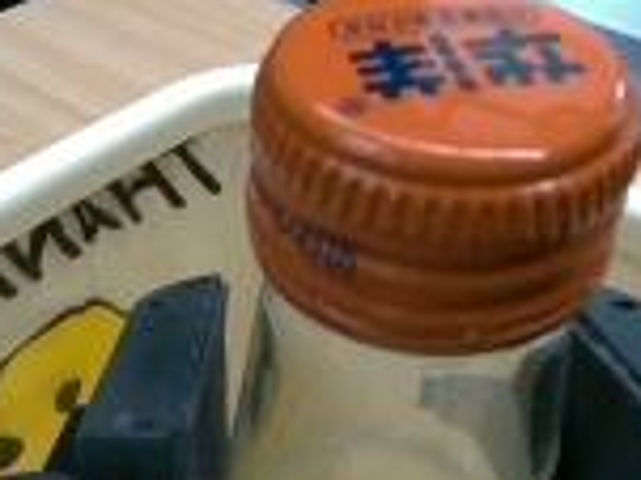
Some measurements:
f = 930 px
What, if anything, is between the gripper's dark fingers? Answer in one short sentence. A clear glass bottle with a screw top is between the fingers.
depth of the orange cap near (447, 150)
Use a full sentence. The estimated depth of the orange cap near (447, 150) from the camera is 6.6 cm.
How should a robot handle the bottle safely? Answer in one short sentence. Grip it firmly but gently and keep it from knocking against hard things, since glass can break.
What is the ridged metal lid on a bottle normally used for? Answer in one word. Sealing
